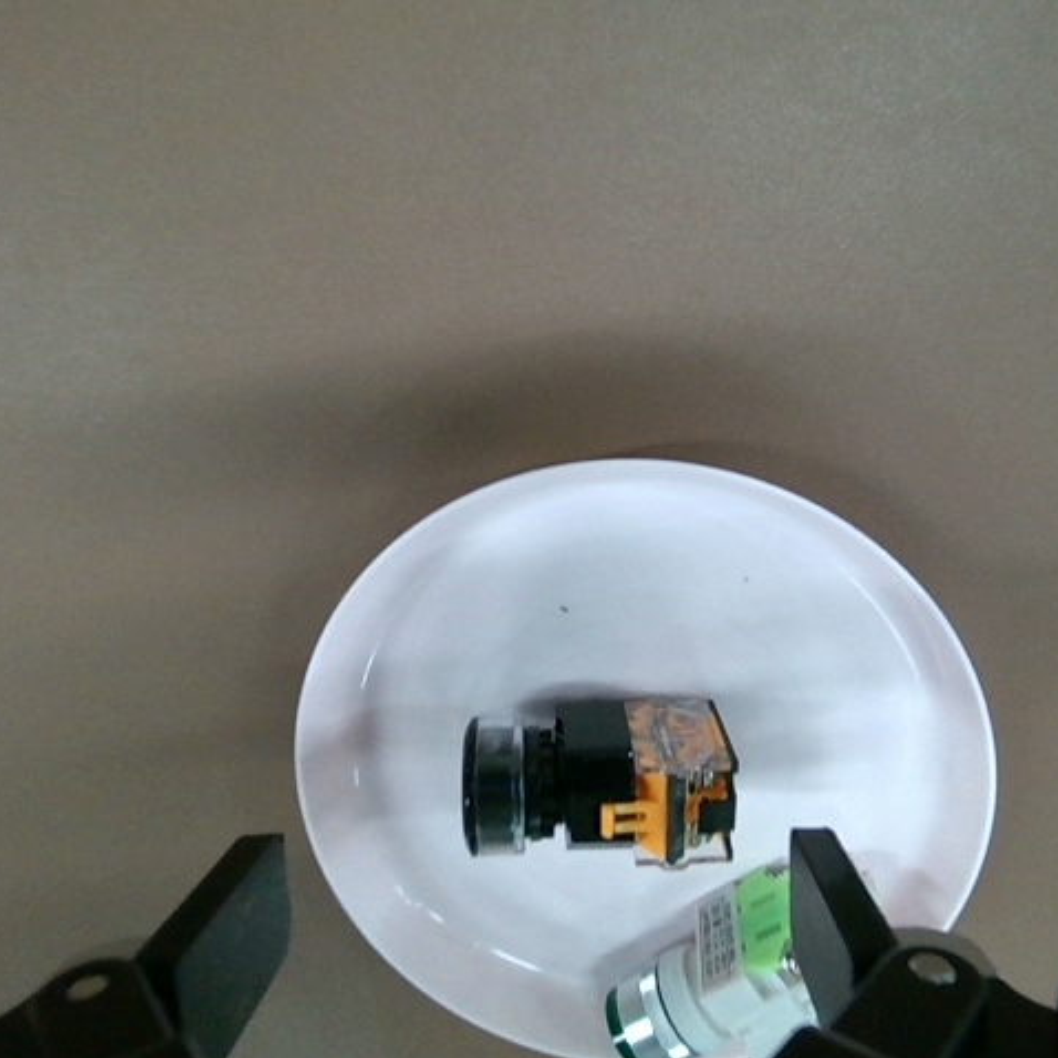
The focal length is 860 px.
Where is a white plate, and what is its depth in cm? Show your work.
Pixel: (596, 576)
Edge pixels: (322, 864), (941, 617)
Span in pixels = sqrt((941 - 322)**2 + (864 - 617)**2) = 666 px
Physical span ~ 18.2 cm
Distance from the camera = focal length * physical span / span in pixels = 860 * 18.2 / 666 = 23.5 cm
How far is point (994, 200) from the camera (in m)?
0.194
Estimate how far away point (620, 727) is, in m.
0.221
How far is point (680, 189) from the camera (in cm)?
20.0
